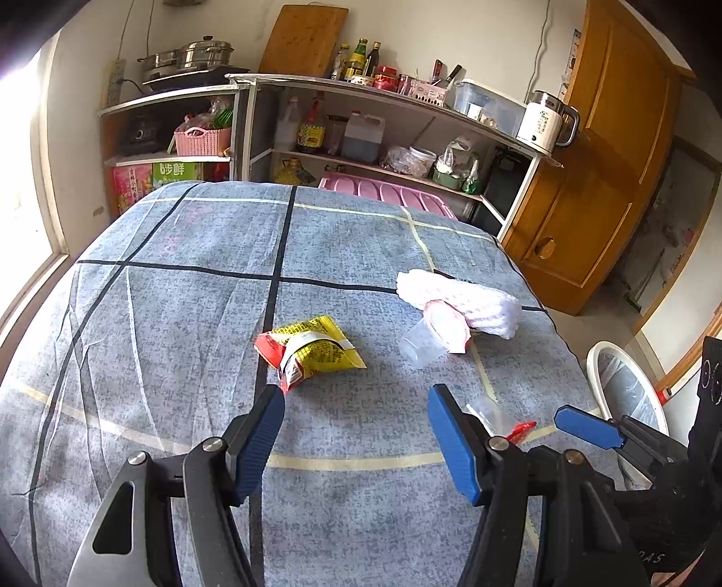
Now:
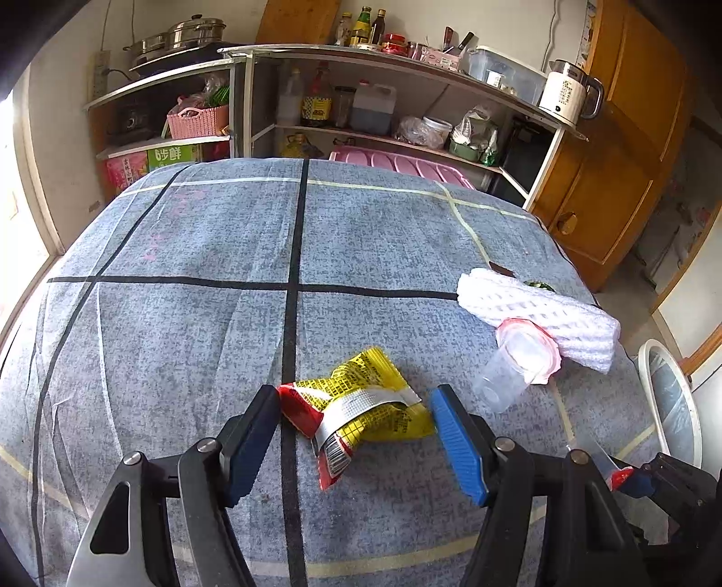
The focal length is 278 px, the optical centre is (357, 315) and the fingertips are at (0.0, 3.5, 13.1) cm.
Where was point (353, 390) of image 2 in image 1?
[305, 331]
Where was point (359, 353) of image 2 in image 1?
[315, 318]
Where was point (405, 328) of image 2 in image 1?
[353, 308]
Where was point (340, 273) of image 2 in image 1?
[311, 271]
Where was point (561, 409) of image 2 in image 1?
[483, 377]
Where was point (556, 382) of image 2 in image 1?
[481, 357]
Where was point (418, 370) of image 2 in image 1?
[358, 335]
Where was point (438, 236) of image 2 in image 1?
[393, 249]
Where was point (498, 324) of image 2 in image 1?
[424, 307]
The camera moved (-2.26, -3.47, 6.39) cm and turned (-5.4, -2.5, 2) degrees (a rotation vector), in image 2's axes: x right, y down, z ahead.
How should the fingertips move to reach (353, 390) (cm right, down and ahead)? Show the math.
Match in image 1: (305, 331)
Lens distortion: small
With the camera's turn undone = (305, 331) rotated by (5.4, 2.5, -2) degrees = (318, 306)
Shift in y = 306 - 390 = -84 px
Pixels from centre = 306 - 315 = -9 px
Depth = (focal length × move down - pixels from centre × move ahead) / shift = (278 × (-3.47) - (-9) × 6.39) / (-84) = (-964.66 - (-57.51)) / (-84) = -907.15 / (-84) = 10.8 cm
Right of the camera = (x - centre x) × depth / focal length = (353 - 357) × 10.8 / 278 = -0.2 cm
Down from the camera = (y - centre y) × depth / focal length = (390 - 315) × 10.8 / 278 = 2.9 cm
Offset = (right, down, depth) - fingertips = (-0.2, 2.9, 10.8) - (0.0, 3.5, 13.1) = (-0.2, -0.6, -2.3) cm
Would the fingertips close on that exact spot? maybe
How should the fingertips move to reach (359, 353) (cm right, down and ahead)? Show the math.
Match in image 1: (315, 318)
Lens distortion: small
With the camera's turn undone = (315, 318) rotated by (5.4, 2.5, -2) degrees = (327, 293)
Shift in y = 293 - 353 = -60 px
Pixels from centre = 293 - 315 = -22 px
Depth = (focal length × move down - pixels from centre × move ahead) / shift = (278 × (-3.47) - (-22) × 6.39) / (-60) = (-964.66 - (-140.58)) / (-60) = -824.08 / (-60) = 13.7 cm
Right of the camera = (x - centre x) × depth / focal length = (359 - 357) × 13.7 / 278 = 0.1 cm
Down from the camera = (y - centre y) × depth / focal length = (353 - 315) × 13.7 / 278 = 1.9 cm
Offset = (right, down, depth) - fingertips = (0.1, 1.9, 13.7) - (0.0, 3.5, 13.1) = (0.1, -1.6, 0.6) cm
Would the fingertips close on that exact spot? maybe
